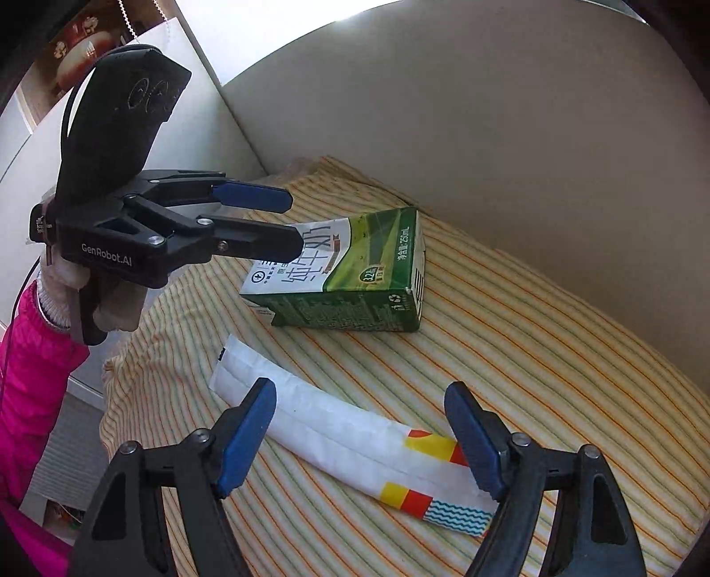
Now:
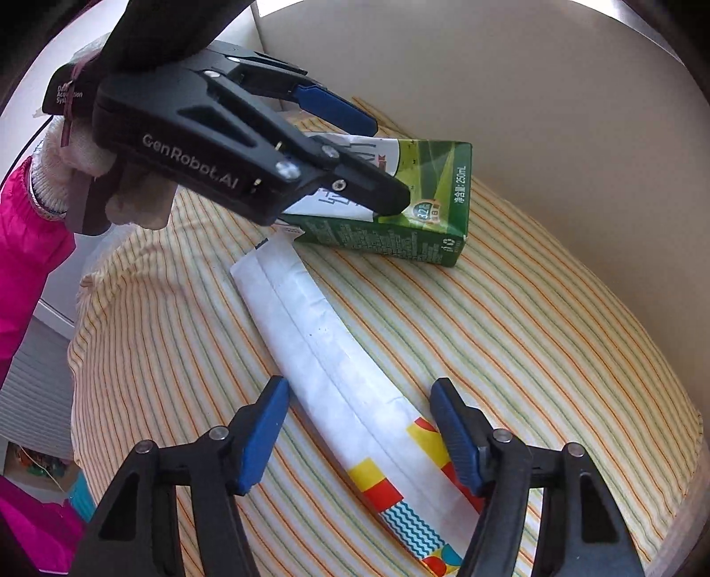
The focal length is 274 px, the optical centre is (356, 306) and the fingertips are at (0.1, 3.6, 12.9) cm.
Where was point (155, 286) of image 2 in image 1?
[165, 373]
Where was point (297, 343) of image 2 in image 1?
[280, 416]
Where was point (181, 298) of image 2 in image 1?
[187, 387]
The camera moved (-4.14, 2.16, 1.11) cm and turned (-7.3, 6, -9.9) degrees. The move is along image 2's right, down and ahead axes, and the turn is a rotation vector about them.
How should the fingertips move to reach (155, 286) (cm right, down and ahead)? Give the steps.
In image 1: (165, 373)
Lens distortion: too large to triangulate
Depth ≈ 17.8 cm
Right of the camera ≈ -16.4 cm
Down from the camera ≈ -1.7 cm
Offset = (right, down, depth) - fingertips = (-16.4, -1.7, 17.8) - (0.1, 3.6, 12.9) = (-16.5, -5.3, 4.9) cm
Would closing now pinch that exact spot? no
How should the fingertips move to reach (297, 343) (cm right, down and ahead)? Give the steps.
In image 1: (280, 416)
Lens distortion: too large to triangulate
Depth ≈ 13.0 cm
Right of the camera = (x - centre x) × depth / focal length = (297 - 356) × 13.0 / 274 = -2.8 cm
Down from the camera = (y - centre y) × depth / focal length = (343 - 306) × 13.0 / 274 = 1.8 cm
Offset = (right, down, depth) - fingertips = (-2.8, 1.8, 13.0) - (0.1, 3.6, 12.9) = (-2.9, -1.8, 0.1) cm
Would closing now pinch that exact spot? maybe
